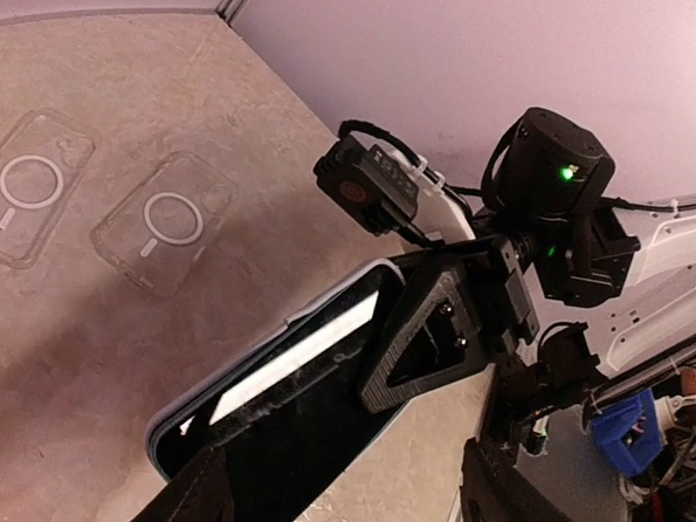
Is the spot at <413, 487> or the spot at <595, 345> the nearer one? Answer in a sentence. Out of the spot at <413, 487> and the spot at <595, 345>, closest to the camera is the spot at <413, 487>.
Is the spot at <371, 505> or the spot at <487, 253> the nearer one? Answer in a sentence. Out of the spot at <371, 505> and the spot at <487, 253>, closest to the camera is the spot at <487, 253>.
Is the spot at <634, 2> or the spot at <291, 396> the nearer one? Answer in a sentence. Out of the spot at <634, 2> and the spot at <291, 396>, closest to the camera is the spot at <291, 396>.
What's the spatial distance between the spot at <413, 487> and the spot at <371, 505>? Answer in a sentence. The estimated distance from the spot at <371, 505> to the spot at <413, 487> is 0.058 meters.
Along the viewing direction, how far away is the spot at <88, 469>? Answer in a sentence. The range from the camera to the spot at <88, 469> is 0.189 meters.
